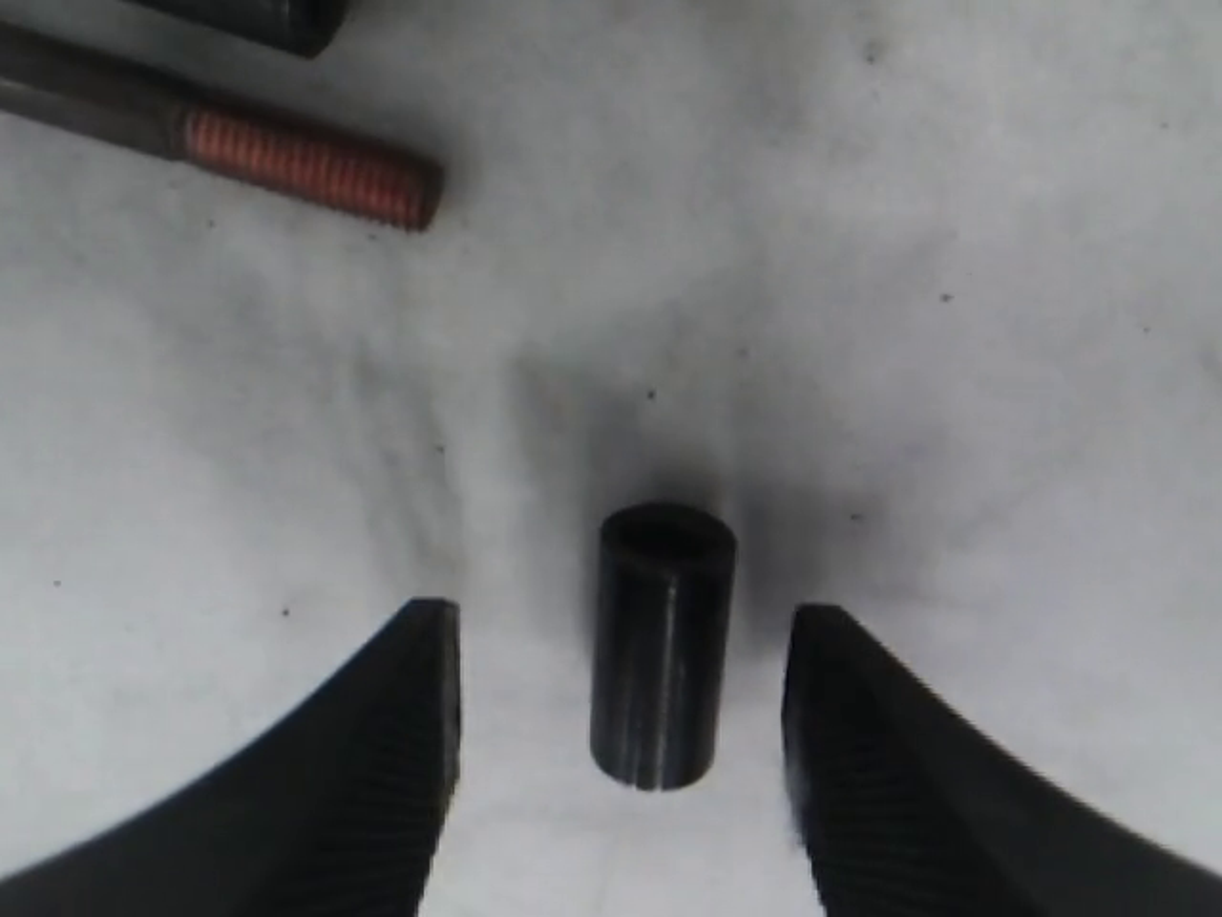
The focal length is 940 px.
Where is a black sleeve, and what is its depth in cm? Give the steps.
Position in the image: (665, 650)
Edges: (655, 790), (669, 502)
Size in pixels = √((669 − 655)² + (790 − 502)²) = 288 px
Physical size ≈ 3.7 cm
Depth = focal length × physical size / size in pixels = 940 × 3.7 / 288 = 12.1 cm
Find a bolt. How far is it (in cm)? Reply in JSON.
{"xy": [316, 170], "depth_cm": 10.7}
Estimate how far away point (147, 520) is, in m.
0.14
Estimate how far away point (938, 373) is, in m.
0.12
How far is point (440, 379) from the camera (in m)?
0.12
